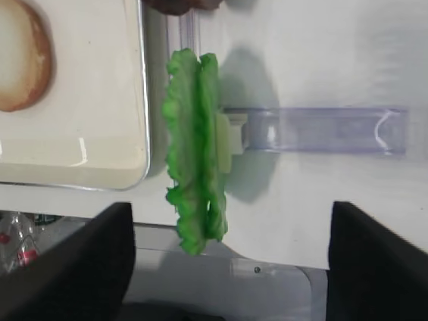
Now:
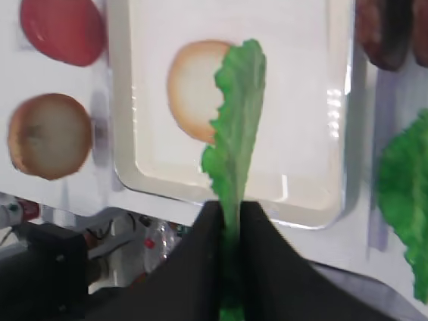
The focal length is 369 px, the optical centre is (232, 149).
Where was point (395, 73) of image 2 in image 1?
[189, 18]
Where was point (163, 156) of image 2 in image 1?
out of view
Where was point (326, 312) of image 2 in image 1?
on the gripper
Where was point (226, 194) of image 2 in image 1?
moved
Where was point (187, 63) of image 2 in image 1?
out of view
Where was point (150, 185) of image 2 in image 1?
out of view
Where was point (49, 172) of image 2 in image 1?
out of view
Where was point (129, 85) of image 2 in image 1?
out of view
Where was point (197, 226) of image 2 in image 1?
on the gripper
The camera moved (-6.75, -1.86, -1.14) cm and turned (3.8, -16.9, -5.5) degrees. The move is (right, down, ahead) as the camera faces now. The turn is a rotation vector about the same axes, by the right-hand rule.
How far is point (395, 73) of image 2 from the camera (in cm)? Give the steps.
Same point in image 1: (189, 18)
Lens distortion: small
Without the rotation = (189, 18) rotated by (-3.8, 16.9, 5.5) degrees = (310, 45)
Disparity in x = 310 − 395 = -85 px
Pixels from centre = 310 − 232 = 78 px
Depth = (focal length × move right − pixels from centre × move ahead) ÷ disparity = (369 × (-6.75) − 78 × (-1.14)) ÷ (-85) = (-2490.75 − (-88.92)) ÷ (-85) = -2401.83 ÷ (-85) = 28.3 cm
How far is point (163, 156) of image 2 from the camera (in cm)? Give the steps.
Same point in image 1: out of view, so can't triangulate
Estimated depth ≈ 41.1 cm
